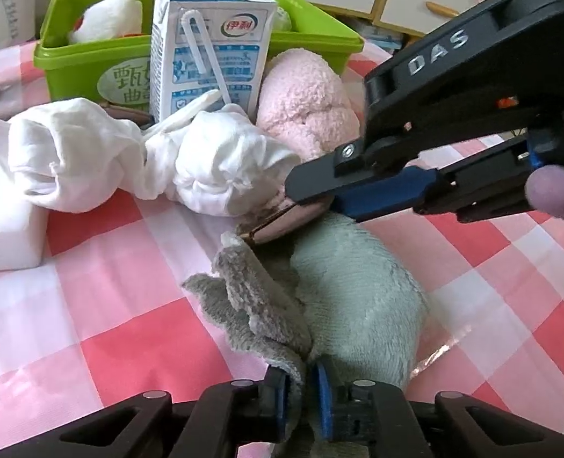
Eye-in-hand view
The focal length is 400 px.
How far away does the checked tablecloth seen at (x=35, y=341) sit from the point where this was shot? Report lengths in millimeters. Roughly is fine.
Roughly 153 millimetres.
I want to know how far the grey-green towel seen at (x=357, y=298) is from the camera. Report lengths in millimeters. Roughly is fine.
Roughly 161 millimetres.
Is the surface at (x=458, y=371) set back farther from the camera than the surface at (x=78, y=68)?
No.
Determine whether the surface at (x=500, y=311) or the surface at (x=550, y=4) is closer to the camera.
The surface at (x=550, y=4).
